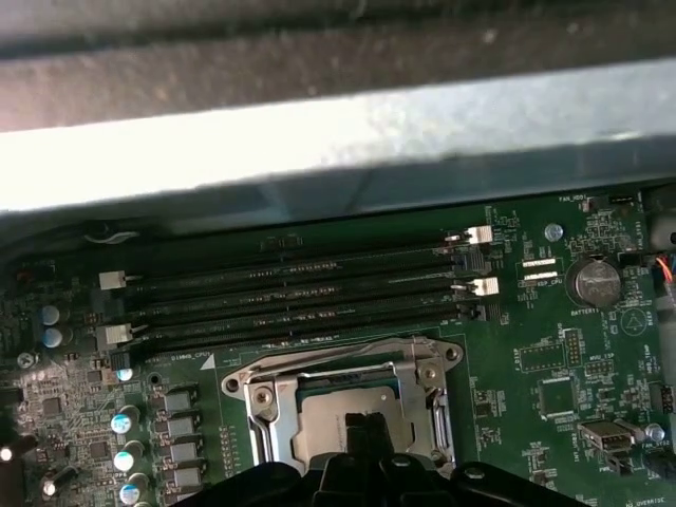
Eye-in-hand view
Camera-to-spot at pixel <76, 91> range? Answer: Close to 2.8 centimetres.
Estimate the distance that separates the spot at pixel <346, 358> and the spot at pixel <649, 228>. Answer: ~14.8 centimetres
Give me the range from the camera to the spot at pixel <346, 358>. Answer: I'd say 17.6 centimetres.
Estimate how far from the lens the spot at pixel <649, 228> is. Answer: Maybe 18.6 centimetres.
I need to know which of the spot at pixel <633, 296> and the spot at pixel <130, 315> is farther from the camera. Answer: I'd go with the spot at pixel <633, 296>.
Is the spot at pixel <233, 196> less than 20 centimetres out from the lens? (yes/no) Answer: yes
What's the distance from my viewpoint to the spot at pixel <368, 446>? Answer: Roughly 12.3 centimetres.
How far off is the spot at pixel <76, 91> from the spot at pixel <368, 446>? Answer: It's about 11.9 centimetres.
